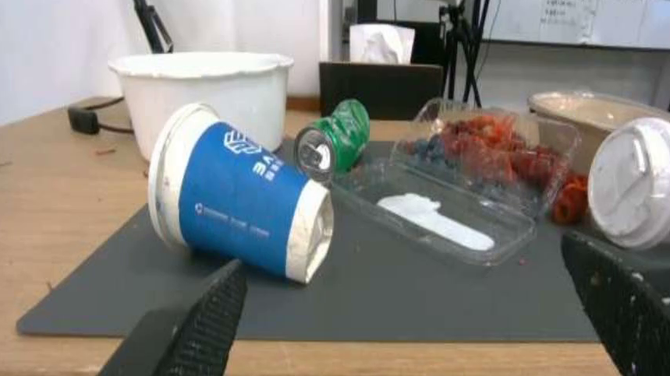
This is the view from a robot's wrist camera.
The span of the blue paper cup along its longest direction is 5 inches.
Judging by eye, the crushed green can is 16 inches from the camera.
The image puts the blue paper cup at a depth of 10 inches.
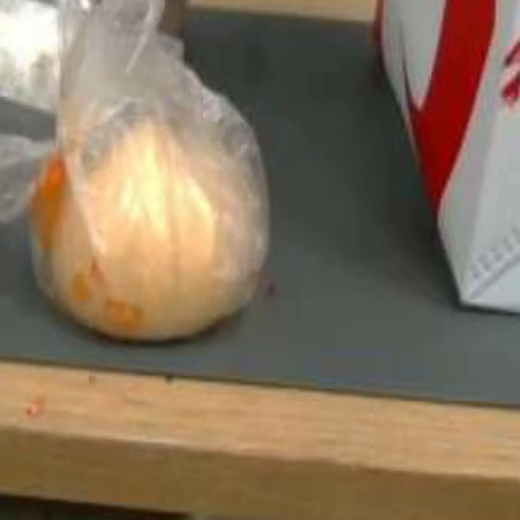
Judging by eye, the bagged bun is 11 inches from the camera.
